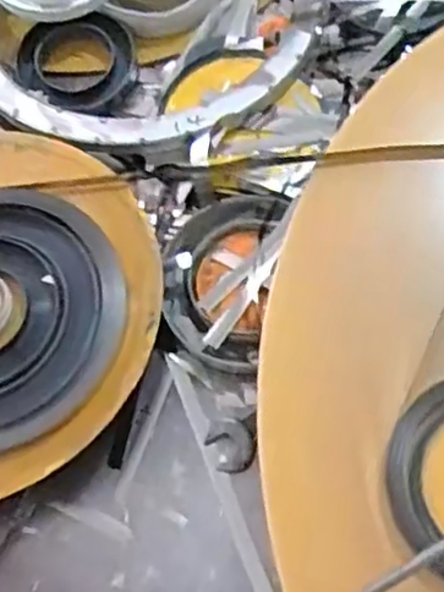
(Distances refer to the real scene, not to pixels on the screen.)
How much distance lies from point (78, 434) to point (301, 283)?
19.0cm

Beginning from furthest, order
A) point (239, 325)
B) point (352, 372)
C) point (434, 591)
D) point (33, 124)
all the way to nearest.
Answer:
point (33, 124) → point (239, 325) → point (352, 372) → point (434, 591)

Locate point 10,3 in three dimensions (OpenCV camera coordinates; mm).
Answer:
(-194, -269, 709)

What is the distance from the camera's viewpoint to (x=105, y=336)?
555 mm

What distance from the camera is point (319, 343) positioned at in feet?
1.787

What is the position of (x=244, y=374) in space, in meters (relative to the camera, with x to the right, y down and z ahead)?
(0.017, 0.061, 0.593)

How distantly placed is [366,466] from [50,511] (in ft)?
0.758

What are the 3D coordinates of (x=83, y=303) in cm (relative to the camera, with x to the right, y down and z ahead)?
(-10.0, 0.5, 56.6)

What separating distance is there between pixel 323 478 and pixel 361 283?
0.480 ft

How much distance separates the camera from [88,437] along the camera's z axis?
54.0 cm

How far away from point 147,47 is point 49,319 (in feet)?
0.976

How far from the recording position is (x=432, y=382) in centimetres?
51.9

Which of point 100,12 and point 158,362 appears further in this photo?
point 100,12

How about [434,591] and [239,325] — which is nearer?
[434,591]

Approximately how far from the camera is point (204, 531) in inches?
21.83

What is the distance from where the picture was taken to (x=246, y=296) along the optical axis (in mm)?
596

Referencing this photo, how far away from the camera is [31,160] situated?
62.6cm

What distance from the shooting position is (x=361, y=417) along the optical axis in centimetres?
51.8

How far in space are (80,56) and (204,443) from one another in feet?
1.267

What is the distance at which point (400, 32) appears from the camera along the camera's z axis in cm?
68.0

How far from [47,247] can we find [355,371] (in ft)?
0.814

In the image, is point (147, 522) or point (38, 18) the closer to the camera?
point (147, 522)

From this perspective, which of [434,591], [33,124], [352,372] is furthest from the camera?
[33,124]
